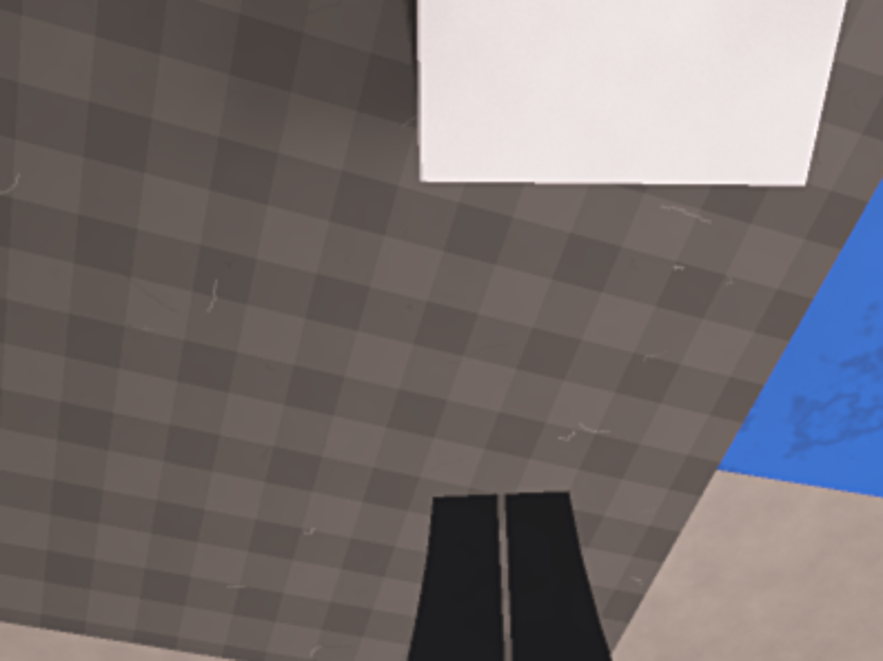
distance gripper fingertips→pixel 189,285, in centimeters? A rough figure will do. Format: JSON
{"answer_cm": 25}
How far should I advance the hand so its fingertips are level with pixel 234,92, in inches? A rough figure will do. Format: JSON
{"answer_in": 9}
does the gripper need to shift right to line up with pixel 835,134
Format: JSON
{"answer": true}
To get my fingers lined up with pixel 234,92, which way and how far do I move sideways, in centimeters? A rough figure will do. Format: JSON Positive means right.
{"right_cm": -7}
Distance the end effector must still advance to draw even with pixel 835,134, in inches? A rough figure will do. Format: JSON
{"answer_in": 9}
